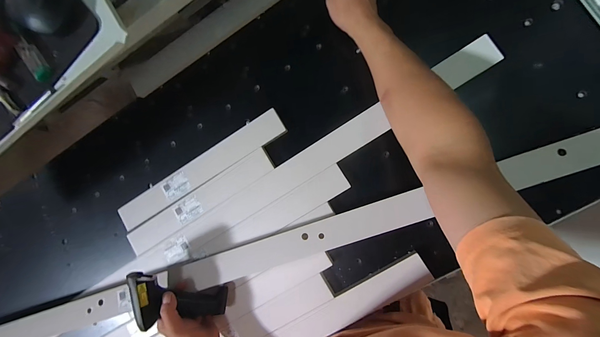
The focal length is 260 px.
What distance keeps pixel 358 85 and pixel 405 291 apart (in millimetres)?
369

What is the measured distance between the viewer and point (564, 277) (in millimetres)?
201

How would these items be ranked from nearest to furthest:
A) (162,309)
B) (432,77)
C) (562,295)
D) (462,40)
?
(562,295) → (432,77) → (162,309) → (462,40)

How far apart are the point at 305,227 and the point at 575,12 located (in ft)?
1.885

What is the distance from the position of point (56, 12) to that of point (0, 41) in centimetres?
8.8

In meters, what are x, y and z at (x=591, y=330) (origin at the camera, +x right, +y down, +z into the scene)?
(0.186, 0.103, 0.167)

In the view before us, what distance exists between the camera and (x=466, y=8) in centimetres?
46.4

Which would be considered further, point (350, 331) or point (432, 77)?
point (350, 331)

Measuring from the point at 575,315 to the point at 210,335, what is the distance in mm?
473

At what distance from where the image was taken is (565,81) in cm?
42.8

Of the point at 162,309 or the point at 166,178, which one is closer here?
the point at 162,309

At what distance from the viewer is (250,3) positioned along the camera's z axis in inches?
19.89

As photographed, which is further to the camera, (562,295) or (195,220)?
(195,220)

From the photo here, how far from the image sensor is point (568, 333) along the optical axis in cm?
17.4

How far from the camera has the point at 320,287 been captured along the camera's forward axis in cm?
47.0

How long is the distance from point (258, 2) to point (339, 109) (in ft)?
0.865

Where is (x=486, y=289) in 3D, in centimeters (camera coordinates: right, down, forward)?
(16.4, 10.7, 23.0)

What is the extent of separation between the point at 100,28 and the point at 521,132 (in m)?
0.647

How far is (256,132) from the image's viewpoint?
0.502 m

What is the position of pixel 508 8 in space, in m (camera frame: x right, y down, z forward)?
(0.357, -0.274, 0.448)

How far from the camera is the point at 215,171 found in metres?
0.508

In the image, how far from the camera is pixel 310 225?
0.477m

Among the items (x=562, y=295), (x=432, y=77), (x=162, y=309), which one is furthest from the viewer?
(x=162, y=309)
